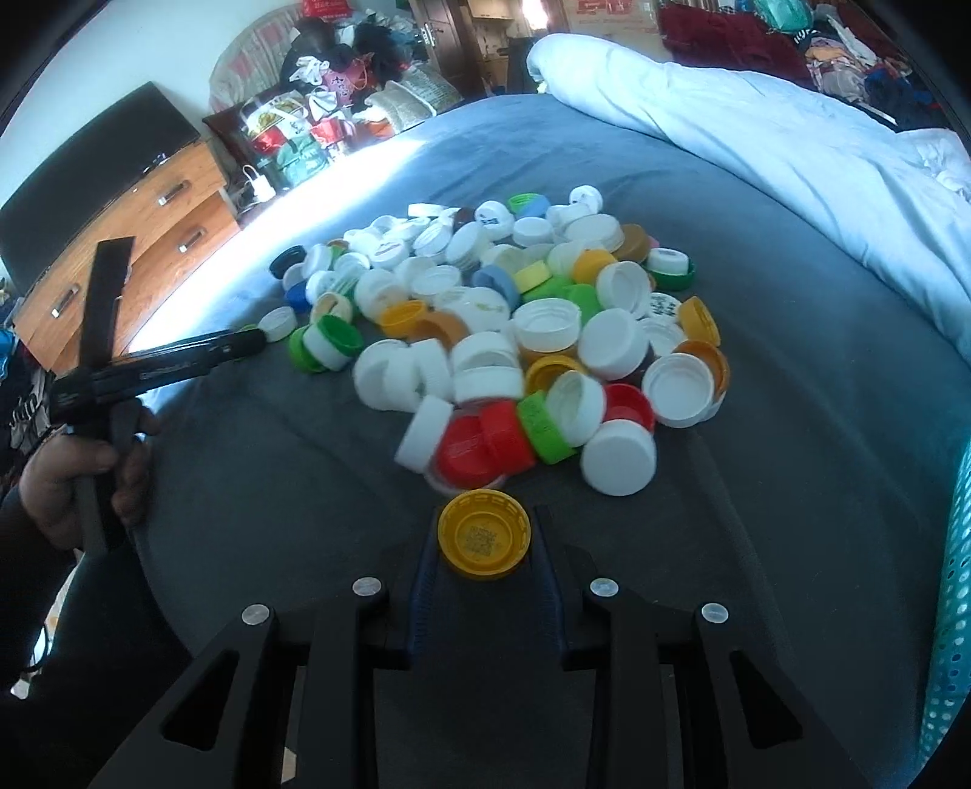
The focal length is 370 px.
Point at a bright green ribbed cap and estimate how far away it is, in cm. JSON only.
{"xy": [543, 428], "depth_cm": 13.9}
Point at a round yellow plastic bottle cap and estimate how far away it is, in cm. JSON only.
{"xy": [485, 534], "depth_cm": 10.6}
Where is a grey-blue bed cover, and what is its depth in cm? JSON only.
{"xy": [789, 339], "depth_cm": 16.8}
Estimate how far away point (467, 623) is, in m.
0.121
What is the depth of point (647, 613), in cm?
6.4
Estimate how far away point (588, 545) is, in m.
0.128
